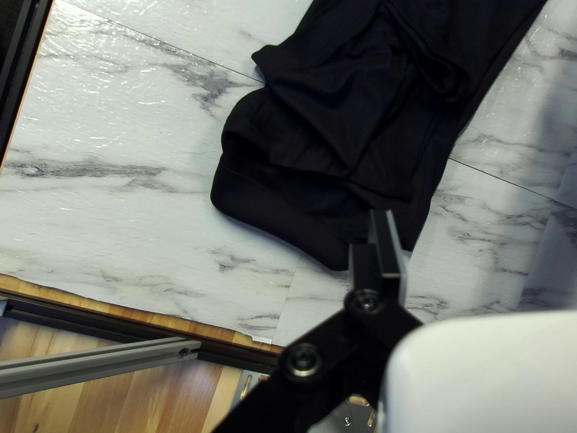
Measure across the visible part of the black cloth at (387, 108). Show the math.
Real size ≈ 23.6 cm
Edges: (268, 45), (453, 143)
Size in the image = √((453 − 268)² + (143 − 45)²) = 209 px
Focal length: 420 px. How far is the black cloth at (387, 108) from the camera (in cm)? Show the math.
Distance = focal length × real size / size in the image = 420 × 23.6 / 209 = 47.4 cm
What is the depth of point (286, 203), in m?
0.45
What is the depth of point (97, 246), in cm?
43.0
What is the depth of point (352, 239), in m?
0.47
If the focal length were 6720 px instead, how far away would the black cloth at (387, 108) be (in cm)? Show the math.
Distance = focal length × real size / size in the image = 6720 × 23.6 / 209 = 758.8 cm
